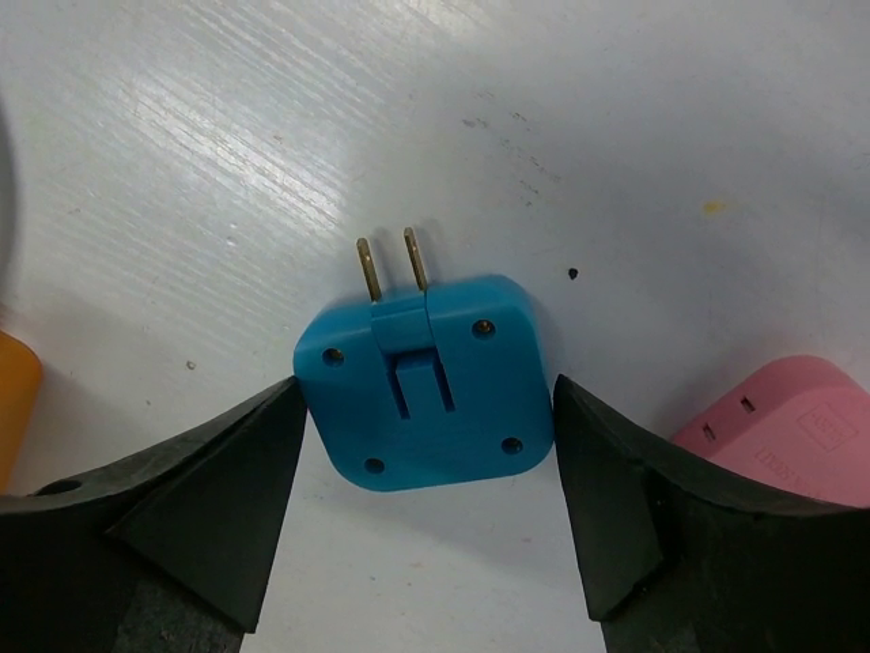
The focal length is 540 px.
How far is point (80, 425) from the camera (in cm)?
17.8
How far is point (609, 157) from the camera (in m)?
0.126
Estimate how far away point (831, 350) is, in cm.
14.2
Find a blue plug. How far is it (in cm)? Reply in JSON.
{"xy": [424, 381], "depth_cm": 14.0}
